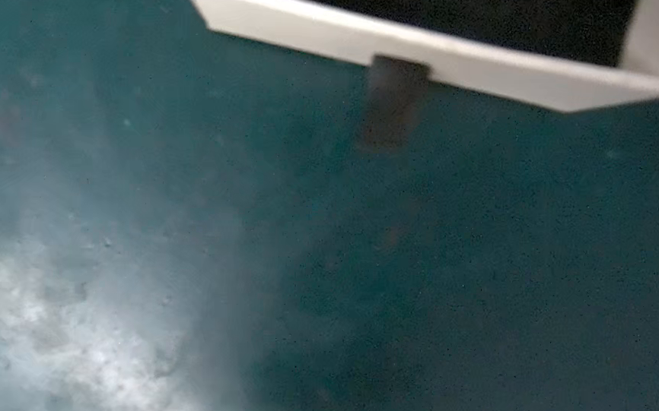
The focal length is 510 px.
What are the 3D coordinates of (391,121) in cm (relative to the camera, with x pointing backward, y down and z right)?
(-10.3, -1.4, 1.0)

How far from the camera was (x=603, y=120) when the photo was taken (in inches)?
5.03

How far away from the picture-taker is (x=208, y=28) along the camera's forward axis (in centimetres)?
11.7

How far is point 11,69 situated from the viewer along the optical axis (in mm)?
112

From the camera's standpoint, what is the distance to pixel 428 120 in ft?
0.406

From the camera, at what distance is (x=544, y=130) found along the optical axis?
0.127 m

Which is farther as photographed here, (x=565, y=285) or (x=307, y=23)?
(x=565, y=285)

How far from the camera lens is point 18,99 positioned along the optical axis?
0.113 meters

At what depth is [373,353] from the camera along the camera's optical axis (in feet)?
0.410

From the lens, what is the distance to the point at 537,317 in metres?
0.129

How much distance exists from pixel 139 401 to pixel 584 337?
10.5cm

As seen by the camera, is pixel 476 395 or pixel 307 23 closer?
pixel 307 23

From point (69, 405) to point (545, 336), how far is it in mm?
116

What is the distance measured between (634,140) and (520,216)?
2.7 cm

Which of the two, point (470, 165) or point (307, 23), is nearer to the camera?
point (307, 23)

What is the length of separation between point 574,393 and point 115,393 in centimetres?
10.9

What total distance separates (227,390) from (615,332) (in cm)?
8.9

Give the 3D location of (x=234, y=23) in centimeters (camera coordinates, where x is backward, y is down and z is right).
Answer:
(-10.6, -3.4, -2.0)

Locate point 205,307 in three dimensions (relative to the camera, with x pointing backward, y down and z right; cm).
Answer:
(-12.0, 2.3, -3.1)

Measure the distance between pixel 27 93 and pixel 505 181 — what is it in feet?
0.368

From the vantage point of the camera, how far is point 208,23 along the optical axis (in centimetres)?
11.2
